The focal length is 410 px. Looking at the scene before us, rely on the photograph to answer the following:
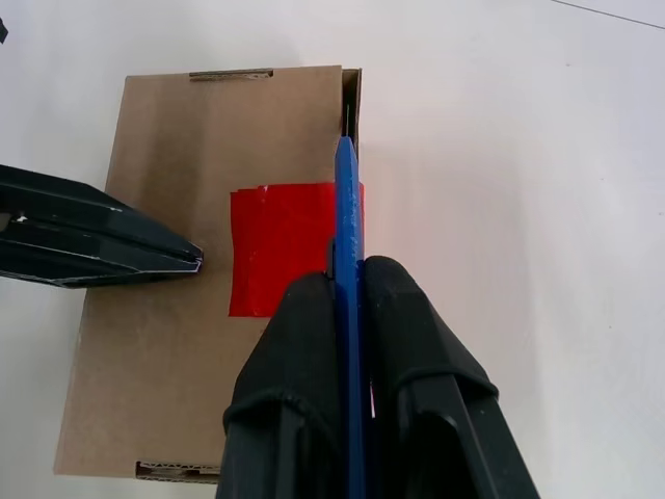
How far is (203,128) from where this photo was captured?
148mm

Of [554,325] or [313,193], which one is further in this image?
[554,325]

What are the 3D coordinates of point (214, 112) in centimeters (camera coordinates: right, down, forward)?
(-4.0, -4.9, 15.0)

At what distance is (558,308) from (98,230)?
7.83 inches

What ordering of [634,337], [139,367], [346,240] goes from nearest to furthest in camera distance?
[346,240]
[139,367]
[634,337]

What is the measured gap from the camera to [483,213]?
0.209 meters

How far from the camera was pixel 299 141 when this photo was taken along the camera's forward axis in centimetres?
14.1

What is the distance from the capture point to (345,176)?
0.326 feet

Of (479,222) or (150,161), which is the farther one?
(479,222)

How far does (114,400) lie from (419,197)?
163 mm

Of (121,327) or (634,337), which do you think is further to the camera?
(634,337)

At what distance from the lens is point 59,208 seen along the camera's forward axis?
11.6cm

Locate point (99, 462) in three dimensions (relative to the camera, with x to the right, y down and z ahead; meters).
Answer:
(-0.062, 0.060, 0.112)

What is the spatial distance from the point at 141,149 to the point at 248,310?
0.246 ft

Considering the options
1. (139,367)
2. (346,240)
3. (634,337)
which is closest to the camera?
(346,240)

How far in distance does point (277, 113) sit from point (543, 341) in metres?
0.160

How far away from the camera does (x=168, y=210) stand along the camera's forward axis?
141 millimetres

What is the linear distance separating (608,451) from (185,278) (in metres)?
0.196

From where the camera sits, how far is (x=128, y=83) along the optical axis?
159mm

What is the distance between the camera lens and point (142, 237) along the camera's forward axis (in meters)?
0.119

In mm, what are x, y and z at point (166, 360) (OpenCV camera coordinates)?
(-47, 34, 121)

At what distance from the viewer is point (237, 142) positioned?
0.475 ft

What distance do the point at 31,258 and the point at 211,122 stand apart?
7.3cm
